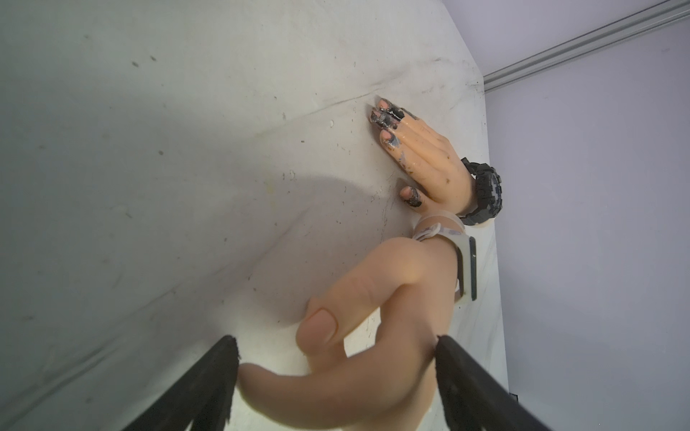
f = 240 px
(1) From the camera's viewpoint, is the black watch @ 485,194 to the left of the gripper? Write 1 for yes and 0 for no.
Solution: 0
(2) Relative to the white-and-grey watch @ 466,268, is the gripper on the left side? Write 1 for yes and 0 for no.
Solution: 1
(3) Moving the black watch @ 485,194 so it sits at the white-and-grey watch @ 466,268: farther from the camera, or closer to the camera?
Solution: Closer.
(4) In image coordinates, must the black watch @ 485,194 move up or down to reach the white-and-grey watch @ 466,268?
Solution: Down.
